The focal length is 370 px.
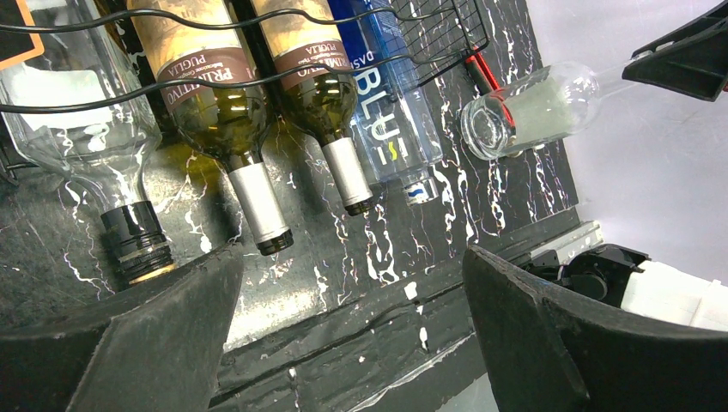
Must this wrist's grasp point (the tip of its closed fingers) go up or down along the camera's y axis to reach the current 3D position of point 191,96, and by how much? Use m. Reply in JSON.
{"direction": "up", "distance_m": 0.095}

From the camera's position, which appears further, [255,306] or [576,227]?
[576,227]

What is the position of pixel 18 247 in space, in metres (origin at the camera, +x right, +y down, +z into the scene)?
(-0.223, 0.025, 0.241)

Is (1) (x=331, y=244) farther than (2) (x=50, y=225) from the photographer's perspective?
Yes

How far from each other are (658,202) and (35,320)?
2.798 feet

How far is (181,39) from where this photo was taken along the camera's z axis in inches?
9.68

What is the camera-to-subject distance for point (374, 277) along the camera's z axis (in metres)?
0.406

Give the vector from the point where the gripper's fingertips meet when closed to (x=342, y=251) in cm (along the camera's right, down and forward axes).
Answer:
(-1.3, 2.5, 23.7)

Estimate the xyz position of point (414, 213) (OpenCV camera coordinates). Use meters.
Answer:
(0.070, 0.004, 0.456)

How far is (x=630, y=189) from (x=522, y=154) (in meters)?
0.238

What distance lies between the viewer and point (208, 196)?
317mm

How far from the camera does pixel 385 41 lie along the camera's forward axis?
35.1 centimetres

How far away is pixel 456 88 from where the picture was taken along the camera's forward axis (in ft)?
1.792

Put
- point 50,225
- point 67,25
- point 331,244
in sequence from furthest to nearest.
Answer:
point 331,244 → point 50,225 → point 67,25

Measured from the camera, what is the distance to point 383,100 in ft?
1.182

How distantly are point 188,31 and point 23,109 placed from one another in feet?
0.376

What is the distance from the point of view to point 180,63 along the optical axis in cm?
24.7

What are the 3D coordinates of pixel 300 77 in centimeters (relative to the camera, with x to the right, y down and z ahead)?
(-4.6, -10.8, 30.5)

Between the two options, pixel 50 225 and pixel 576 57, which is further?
pixel 576 57

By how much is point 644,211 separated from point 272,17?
0.717 m

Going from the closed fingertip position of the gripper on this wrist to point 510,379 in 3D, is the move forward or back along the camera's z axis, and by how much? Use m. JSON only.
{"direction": "back", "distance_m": 0.044}

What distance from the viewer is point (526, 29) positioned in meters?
0.706

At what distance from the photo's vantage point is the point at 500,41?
0.644m

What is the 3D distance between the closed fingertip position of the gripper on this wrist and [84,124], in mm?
178

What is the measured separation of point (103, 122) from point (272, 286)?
0.186 meters

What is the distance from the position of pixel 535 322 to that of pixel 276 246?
0.216 meters

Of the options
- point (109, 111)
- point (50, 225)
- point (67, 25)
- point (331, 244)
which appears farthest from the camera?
point (331, 244)
